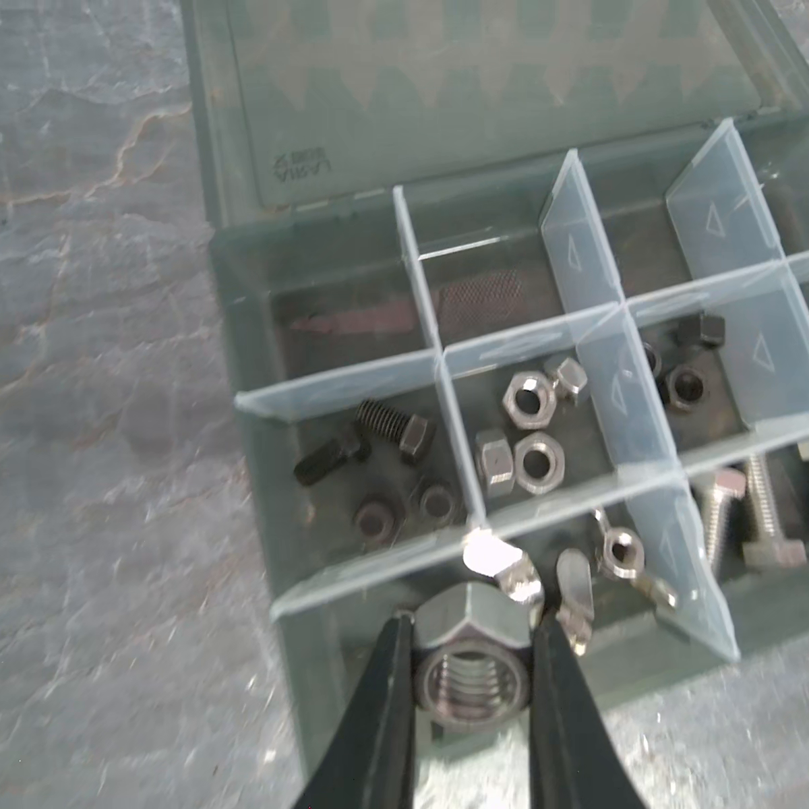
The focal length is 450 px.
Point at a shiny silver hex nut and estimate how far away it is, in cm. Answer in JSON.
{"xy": [495, 467], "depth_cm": 19.0}
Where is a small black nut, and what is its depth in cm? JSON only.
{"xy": [702, 330], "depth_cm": 21.2}
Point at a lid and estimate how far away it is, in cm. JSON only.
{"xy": [388, 91], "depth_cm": 24.4}
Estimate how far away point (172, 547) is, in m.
0.197
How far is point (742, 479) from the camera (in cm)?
20.0
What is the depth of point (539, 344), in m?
0.199
